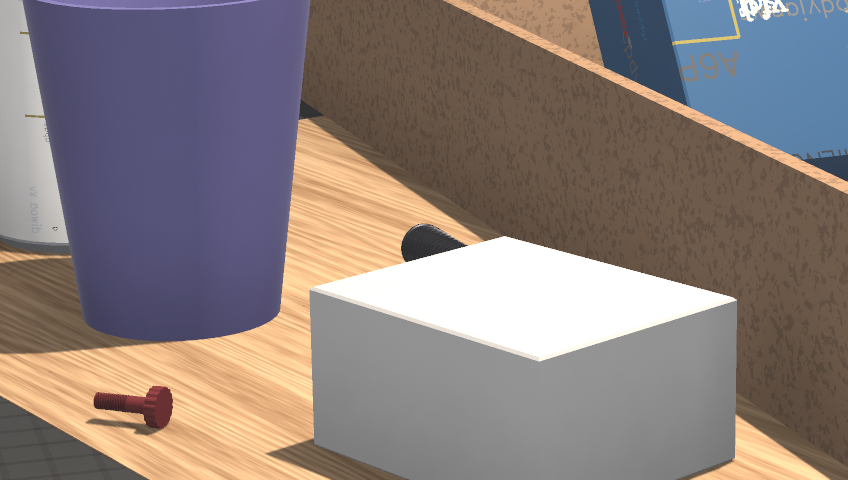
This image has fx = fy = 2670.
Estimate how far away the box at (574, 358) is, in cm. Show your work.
True span ≈ 11.5 cm
Opposite edges: (312, 358), (735, 358)
Span in pixels = 735 − 312 = 423 px
Distance = focal length × true span / span in pixels = 2670 × 11.5 / 423 = 72.6 cm
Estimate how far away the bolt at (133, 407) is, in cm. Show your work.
True span ≈ 2.2 cm
Opposite edges: (95, 407), (172, 407)
Span in pixels = 172 − 95 = 77 px
Distance = focal length × true span / span in pixels = 2670 × 2.2 / 77 = 76.3 cm
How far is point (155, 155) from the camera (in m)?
0.813
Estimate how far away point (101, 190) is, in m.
0.823
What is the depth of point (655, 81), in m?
0.918
